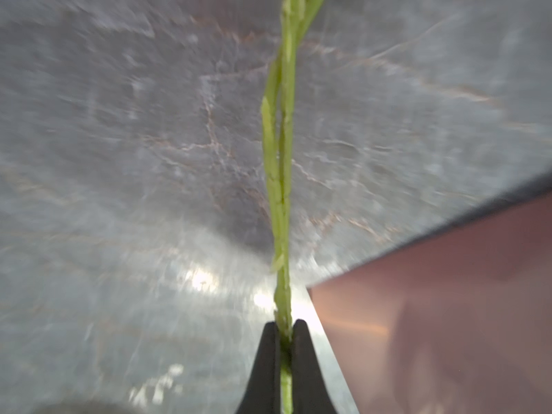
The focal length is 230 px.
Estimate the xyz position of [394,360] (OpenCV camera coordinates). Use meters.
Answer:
(0.074, 0.089, 0.144)

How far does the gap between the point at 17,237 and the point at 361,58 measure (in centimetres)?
16.7

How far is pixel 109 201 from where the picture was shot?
0.104 metres

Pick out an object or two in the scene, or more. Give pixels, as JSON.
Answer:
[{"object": "green stem", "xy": [280, 160]}]

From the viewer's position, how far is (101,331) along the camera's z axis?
0.406ft

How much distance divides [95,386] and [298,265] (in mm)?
133

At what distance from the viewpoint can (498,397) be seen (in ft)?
0.530

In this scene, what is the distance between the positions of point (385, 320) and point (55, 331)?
17.8 centimetres

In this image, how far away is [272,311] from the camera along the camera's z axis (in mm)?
128

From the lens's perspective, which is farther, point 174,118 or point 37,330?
point 37,330

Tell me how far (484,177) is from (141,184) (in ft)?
0.528

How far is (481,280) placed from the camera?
0.131m

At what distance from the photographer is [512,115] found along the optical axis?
104 millimetres

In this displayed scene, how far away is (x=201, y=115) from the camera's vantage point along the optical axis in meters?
0.096

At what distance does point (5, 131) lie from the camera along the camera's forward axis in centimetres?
9.3

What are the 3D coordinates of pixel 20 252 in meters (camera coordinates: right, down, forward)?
(-0.117, 0.019, 0.108)

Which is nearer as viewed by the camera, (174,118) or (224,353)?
(174,118)
